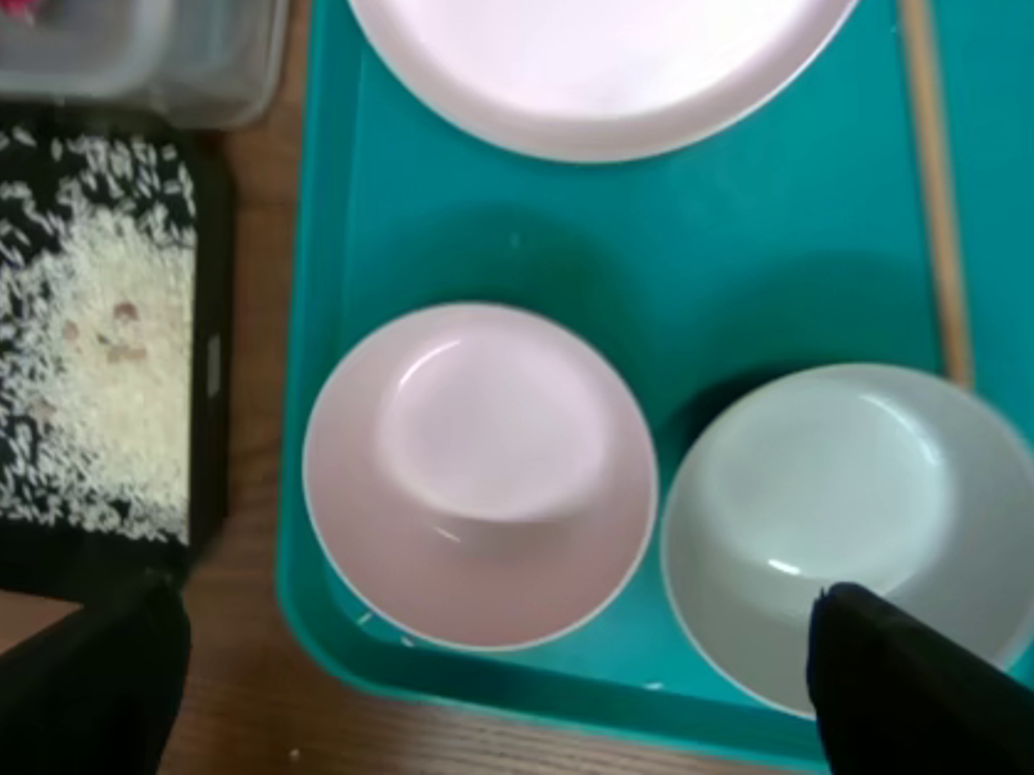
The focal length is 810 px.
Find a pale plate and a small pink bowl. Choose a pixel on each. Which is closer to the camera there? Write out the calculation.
Pale plate: pixel (594, 16), depth ≈ 28.1 cm
Small pink bowl: pixel (481, 474), depth ≈ 31.1 cm
Depths: 28.1 < 31.1
Closer to the camera: pale plate
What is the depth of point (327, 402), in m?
0.274
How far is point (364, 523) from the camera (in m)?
0.293
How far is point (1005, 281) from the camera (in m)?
0.277
